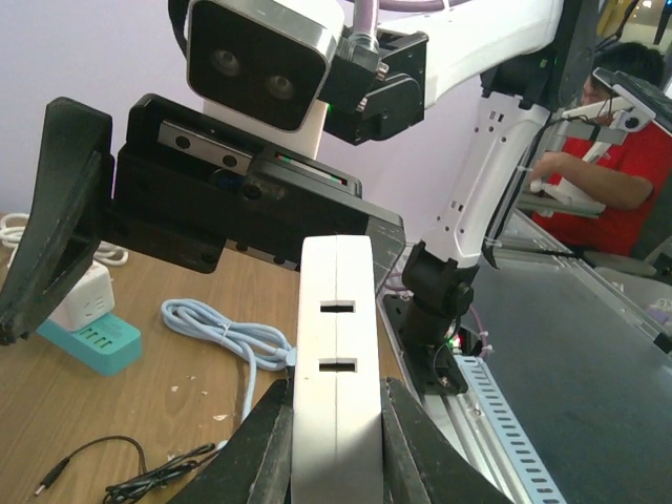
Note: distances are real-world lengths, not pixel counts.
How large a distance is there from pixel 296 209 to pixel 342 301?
9.1 cm

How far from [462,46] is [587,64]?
0.18 meters

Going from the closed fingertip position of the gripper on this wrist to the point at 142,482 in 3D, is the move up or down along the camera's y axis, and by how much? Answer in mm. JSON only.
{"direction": "down", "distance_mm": 152}

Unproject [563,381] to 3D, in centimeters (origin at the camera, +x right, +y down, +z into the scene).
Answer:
(32.6, 17.8, 58.1)

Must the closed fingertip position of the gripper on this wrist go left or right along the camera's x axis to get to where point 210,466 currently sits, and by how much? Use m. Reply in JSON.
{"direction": "left", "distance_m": 0.018}

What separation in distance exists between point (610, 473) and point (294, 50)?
0.56m

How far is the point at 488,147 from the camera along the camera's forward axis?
0.45 m

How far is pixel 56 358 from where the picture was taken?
438 mm

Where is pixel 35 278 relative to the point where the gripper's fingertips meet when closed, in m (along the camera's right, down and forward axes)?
(-0.086, -0.028, 0.021)

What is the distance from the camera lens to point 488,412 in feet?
1.64

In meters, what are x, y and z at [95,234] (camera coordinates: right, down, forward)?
(-0.098, -0.009, 0.167)

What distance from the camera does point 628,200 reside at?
1.30m

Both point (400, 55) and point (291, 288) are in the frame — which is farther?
point (291, 288)

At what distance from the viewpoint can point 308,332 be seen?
0.08 m

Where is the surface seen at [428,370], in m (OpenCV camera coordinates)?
(0.122, 0.147, 0.532)

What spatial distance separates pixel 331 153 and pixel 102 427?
1.811 ft

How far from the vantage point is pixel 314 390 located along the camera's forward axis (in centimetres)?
7.5

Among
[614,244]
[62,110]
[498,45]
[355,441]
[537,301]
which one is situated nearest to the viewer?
[355,441]

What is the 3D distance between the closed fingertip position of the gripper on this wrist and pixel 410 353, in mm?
480

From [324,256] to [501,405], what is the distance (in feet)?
1.66

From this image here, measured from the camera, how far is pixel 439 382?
51.7 centimetres

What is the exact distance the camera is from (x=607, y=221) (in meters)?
1.39

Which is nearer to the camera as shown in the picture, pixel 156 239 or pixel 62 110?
pixel 62 110

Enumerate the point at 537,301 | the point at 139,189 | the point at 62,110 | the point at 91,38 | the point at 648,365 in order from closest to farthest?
the point at 62,110
the point at 139,189
the point at 91,38
the point at 648,365
the point at 537,301

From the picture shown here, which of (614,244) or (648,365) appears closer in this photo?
(648,365)

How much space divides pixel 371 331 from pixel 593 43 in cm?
45.0

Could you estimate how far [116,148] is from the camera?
27.28 inches
